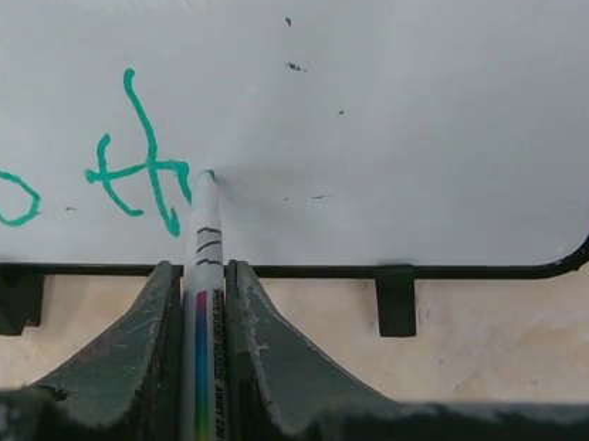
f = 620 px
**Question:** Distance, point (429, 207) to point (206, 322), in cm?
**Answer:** roughly 11.1 centimeters

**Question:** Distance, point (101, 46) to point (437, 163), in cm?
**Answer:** roughly 10.7 centimeters

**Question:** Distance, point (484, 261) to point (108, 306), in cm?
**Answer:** roughly 15.1 centimeters

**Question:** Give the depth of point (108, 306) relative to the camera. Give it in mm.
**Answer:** 258 millimeters from the camera.

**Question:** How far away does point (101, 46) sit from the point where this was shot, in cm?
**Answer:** I'd estimate 17.6 centimeters.

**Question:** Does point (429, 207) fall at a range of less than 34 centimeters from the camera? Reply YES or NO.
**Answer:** YES

